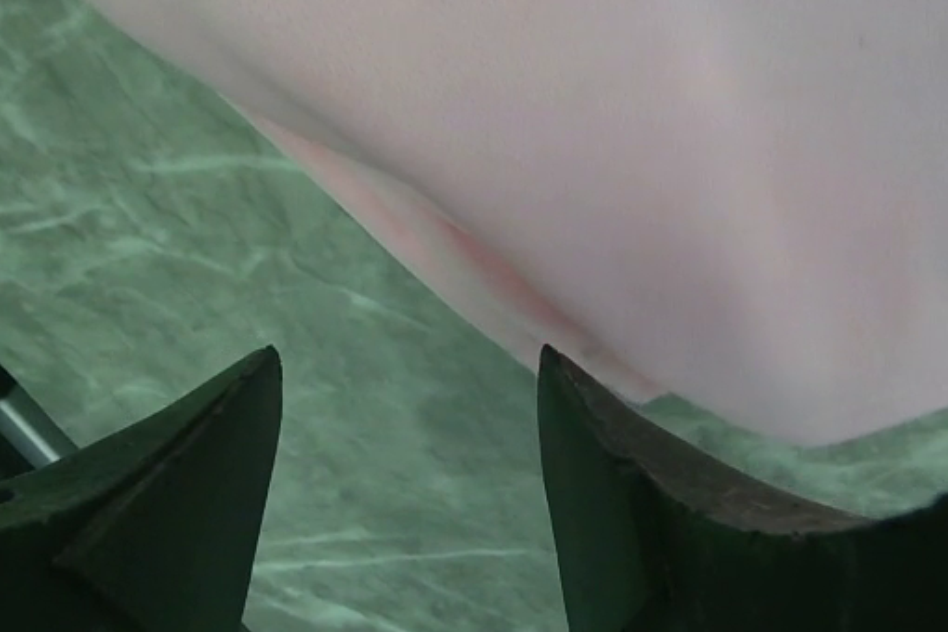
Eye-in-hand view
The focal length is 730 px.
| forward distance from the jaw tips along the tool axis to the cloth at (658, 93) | 4.7 cm |
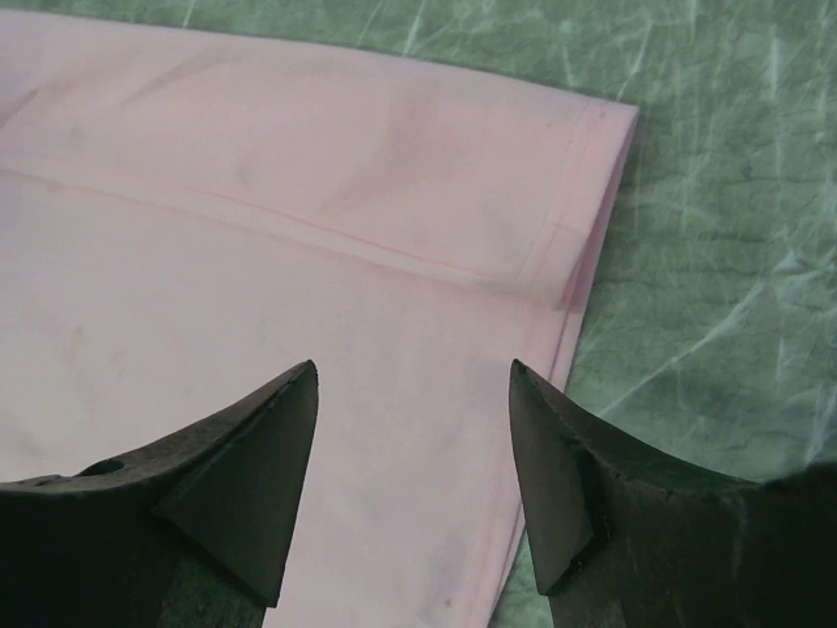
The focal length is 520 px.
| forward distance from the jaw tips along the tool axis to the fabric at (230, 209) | 11.9 cm |
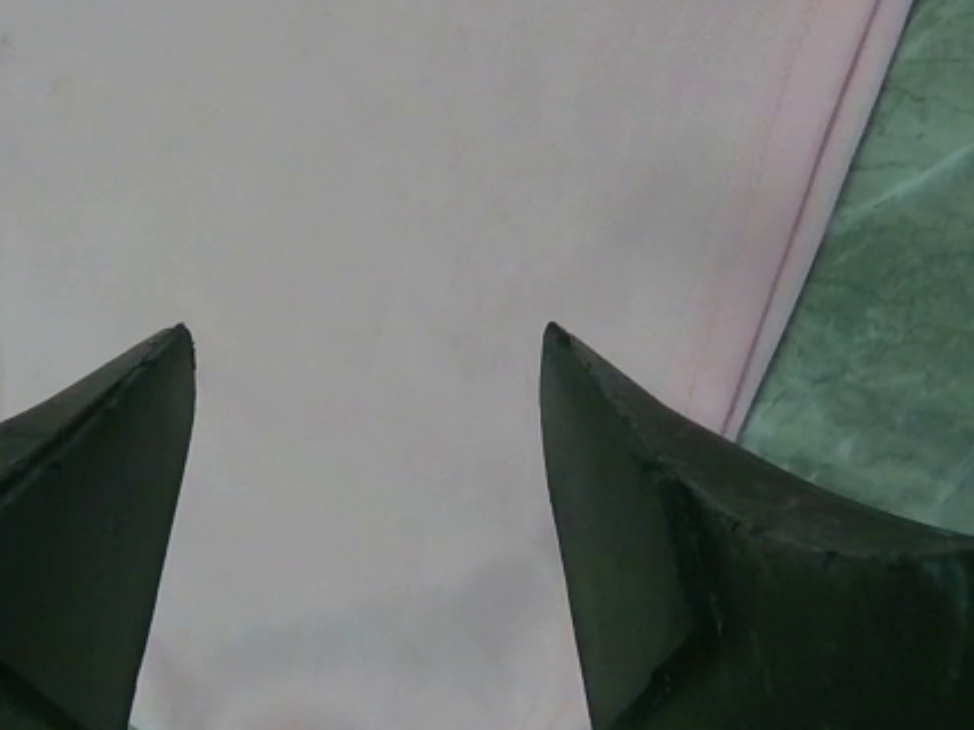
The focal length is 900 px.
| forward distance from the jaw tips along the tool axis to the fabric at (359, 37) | 12.3 cm |
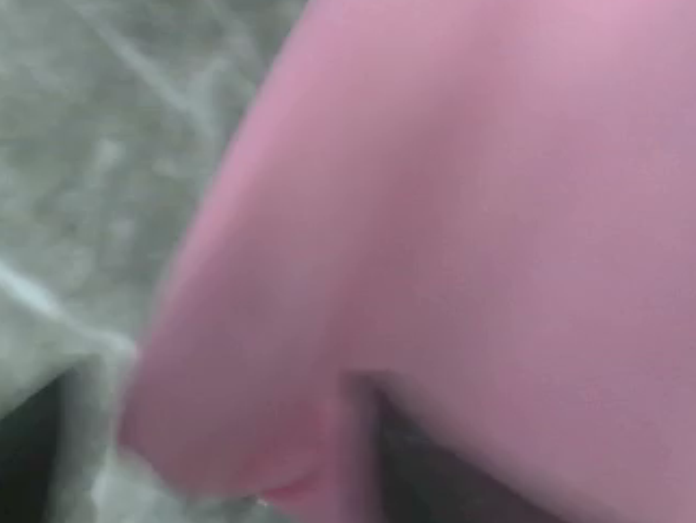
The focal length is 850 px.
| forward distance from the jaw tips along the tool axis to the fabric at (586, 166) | 5.1 cm |
